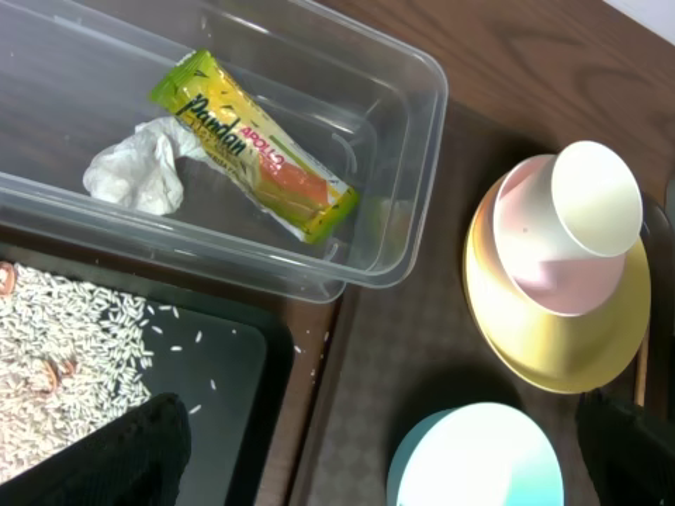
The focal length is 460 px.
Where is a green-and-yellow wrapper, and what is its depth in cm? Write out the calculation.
Location: (269, 166)
Opposite edges: (172, 70), (334, 224)
Size in pixels = sqrt((334 - 172)**2 + (224 - 70)**2) = 224 px
Real size ~ 13.2 cm
Depth = focal length * real size / size in pixels = 460 * 13.2 / 224 = 27.1 cm
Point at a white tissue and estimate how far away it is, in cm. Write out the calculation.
Location: (131, 180)
Opposite edges: (124, 140), (176, 210)
Size in pixels = sqrt((176 - 124)**2 + (210 - 140)**2) = 87 px
Real size ~ 4.7 cm
Depth = focal length * real size / size in pixels = 460 * 4.7 / 87 = 24.9 cm
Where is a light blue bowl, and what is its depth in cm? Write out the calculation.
Location: (476, 457)
Opposite edges: (395, 454), (554, 454)
Size in pixels = 554 - 395 = 159 px
Real size ~ 11.0 cm
Depth = focal length * real size / size in pixels = 460 * 11.0 / 159 = 31.8 cm
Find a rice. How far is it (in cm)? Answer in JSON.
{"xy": [9, 413], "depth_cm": 23.8}
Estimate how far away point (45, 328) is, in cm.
25.0
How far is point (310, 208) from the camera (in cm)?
30.1
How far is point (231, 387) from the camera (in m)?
0.28
